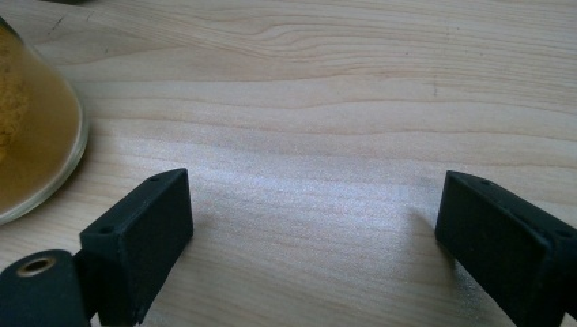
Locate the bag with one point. not in this picture
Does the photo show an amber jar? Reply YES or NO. YES
